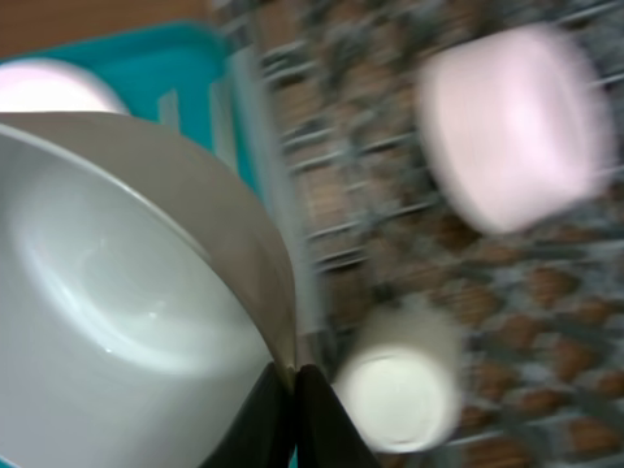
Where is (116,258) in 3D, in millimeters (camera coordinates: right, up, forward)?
(-65, -8, 137)

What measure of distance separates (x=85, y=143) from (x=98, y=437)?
0.345 feet

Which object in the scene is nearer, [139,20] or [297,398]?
[297,398]

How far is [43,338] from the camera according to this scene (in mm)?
137

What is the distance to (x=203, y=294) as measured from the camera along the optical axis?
138 millimetres

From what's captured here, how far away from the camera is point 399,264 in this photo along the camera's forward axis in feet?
1.037

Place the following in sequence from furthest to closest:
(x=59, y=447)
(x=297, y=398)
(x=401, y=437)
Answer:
(x=401, y=437), (x=59, y=447), (x=297, y=398)

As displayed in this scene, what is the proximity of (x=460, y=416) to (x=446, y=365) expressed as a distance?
0.130 metres

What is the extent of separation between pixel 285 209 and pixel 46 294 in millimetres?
195

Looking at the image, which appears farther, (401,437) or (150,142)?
(401,437)

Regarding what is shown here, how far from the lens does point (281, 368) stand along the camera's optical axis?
8.3 centimetres

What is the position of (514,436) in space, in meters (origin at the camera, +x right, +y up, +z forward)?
(0.143, -0.144, 0.305)

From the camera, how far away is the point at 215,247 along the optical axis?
0.270ft

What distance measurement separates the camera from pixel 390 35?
1.040 feet

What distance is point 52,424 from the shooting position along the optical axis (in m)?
0.132

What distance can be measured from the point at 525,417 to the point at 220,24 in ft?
1.225

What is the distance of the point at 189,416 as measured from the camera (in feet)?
0.456

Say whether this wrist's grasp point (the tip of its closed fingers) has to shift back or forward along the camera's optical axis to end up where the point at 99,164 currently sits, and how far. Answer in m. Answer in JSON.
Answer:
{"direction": "back", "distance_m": 0.021}

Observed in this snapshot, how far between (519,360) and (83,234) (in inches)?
11.72

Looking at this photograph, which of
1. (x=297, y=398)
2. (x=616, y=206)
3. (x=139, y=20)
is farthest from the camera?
(x=139, y=20)

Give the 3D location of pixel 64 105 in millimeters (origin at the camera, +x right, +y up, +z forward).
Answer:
(-202, 104, 331)

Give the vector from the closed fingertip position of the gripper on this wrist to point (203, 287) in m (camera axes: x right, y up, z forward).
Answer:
(-0.031, 0.017, 0.042)

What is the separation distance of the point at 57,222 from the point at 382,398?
0.164 meters

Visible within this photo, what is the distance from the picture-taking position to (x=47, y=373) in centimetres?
13.6

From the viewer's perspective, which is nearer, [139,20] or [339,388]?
[339,388]

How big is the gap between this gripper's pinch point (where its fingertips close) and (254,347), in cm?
4.3

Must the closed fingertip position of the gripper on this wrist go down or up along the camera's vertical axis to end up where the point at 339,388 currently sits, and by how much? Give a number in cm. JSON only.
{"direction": "down", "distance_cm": 4.6}
